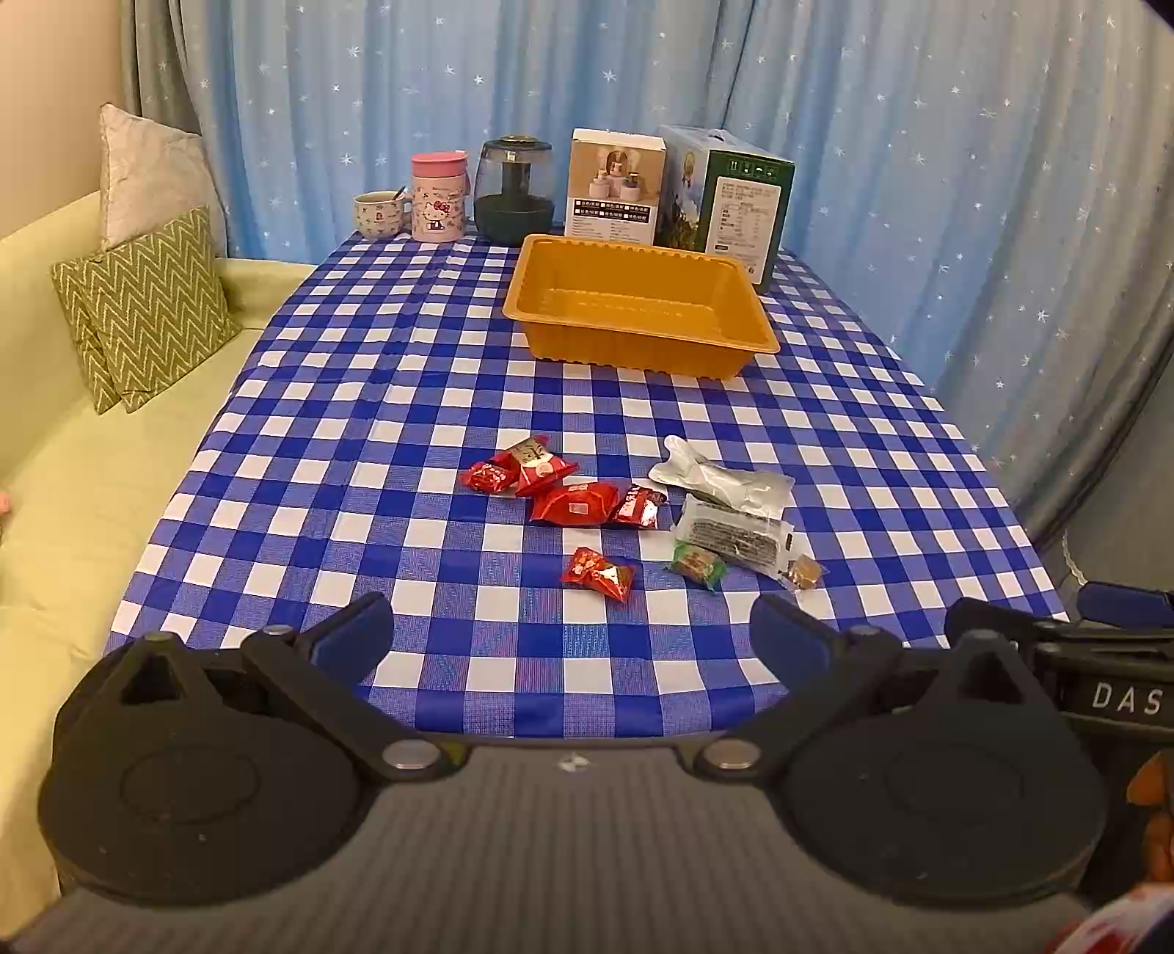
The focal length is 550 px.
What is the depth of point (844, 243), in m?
0.942
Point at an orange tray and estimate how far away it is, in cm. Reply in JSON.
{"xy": [588, 299], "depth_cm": 66.2}
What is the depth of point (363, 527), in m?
0.381
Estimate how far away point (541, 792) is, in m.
0.054
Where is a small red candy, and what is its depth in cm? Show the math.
Pixel: (580, 505)
Endpoints: (533, 504), (615, 504)
Size in pixels = 615 - 533 = 82 px
True size ≈ 5.9 cm
Depth = focal length * true size / size in pixels = 550 * 5.9 / 82 = 39.6 cm
